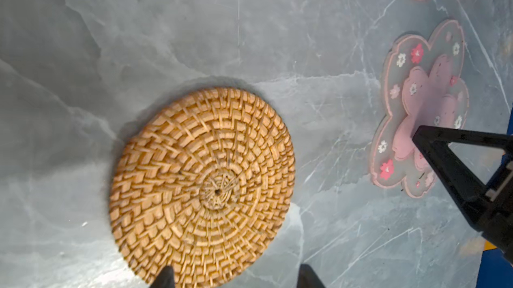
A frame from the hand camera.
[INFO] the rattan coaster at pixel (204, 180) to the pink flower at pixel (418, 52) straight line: 8.0 in
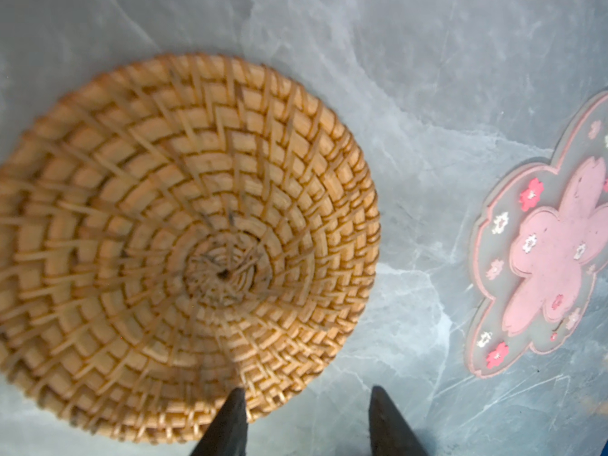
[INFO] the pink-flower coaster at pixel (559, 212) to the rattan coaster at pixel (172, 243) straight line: 7.6 in
